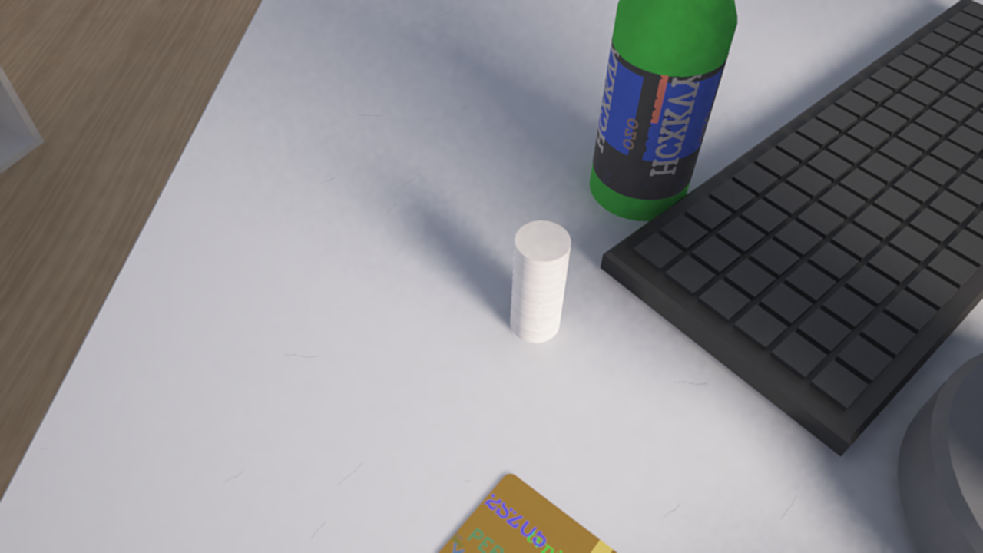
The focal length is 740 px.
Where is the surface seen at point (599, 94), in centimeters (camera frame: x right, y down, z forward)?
(6.5, -11.0, 44.5)

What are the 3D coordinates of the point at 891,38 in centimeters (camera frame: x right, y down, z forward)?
(26.5, -15.8, 48.9)

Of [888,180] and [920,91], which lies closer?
[888,180]

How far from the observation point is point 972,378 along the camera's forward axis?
277 millimetres

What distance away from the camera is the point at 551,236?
0.29 meters

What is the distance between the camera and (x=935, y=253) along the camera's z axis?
34.6 cm

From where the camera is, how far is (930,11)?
1.681ft

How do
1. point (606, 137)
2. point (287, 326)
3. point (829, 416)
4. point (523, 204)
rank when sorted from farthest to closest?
1. point (523, 204)
2. point (606, 137)
3. point (287, 326)
4. point (829, 416)

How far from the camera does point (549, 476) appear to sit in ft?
0.94

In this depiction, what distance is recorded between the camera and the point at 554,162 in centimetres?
40.4

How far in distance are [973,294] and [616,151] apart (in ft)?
0.56

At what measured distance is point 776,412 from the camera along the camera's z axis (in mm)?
306

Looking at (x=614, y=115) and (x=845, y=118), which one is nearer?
(x=614, y=115)

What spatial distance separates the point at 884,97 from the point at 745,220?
0.14 meters

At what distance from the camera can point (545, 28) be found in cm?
49.0

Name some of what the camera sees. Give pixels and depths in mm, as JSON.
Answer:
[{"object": "cylinder", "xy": [538, 279], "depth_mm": 293}]

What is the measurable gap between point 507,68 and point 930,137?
0.793ft

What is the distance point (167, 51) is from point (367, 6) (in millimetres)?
1491
